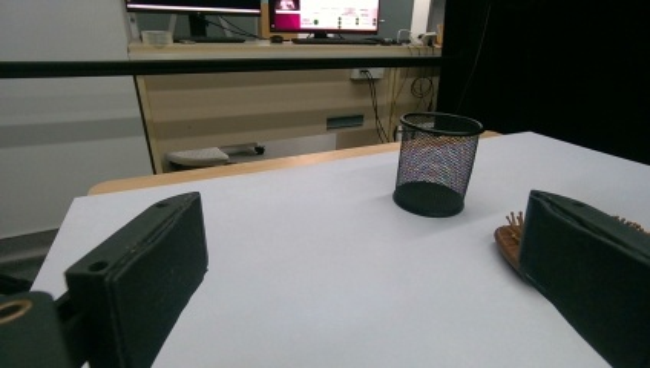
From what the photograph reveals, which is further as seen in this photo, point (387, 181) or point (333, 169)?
point (333, 169)

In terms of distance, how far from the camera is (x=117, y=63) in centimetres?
93.8

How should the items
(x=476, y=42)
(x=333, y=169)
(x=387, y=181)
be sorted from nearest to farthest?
(x=387, y=181)
(x=333, y=169)
(x=476, y=42)

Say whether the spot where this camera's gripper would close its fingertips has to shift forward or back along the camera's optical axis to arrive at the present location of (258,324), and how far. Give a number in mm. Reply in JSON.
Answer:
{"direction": "forward", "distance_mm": 117}

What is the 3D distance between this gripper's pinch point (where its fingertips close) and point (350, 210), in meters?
0.27

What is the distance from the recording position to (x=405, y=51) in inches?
65.43

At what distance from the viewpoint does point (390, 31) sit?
4.73 meters

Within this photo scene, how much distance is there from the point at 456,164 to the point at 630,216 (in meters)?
0.23

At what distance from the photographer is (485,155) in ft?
1.85

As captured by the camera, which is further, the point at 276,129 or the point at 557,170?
the point at 276,129

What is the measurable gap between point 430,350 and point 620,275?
0.18 m

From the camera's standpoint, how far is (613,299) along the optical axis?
2.52 inches

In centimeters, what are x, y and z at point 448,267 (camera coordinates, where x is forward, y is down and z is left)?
(29.3, 7.4, -10.8)

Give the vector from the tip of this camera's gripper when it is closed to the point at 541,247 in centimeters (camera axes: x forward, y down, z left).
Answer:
(-3.3, 0.8, -4.3)

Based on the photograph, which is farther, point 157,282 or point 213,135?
point 213,135

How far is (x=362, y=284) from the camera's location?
27.0 cm

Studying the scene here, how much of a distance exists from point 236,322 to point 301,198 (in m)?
0.20

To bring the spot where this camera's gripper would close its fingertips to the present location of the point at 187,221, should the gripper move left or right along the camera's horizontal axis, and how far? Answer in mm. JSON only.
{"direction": "left", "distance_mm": 43}

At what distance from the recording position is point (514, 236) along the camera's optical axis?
302 millimetres

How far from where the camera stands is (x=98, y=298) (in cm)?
5.5

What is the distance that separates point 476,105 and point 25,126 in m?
1.77

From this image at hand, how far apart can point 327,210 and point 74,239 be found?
0.25 meters

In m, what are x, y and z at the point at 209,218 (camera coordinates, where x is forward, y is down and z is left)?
(0.358, 0.037, 0.126)

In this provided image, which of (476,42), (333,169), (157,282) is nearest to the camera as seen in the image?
(157,282)

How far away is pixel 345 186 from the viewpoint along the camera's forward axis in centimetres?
44.0

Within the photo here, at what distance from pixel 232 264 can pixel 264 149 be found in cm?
206.7

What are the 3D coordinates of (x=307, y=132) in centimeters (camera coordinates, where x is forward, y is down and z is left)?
(165.0, -25.4, 9.2)
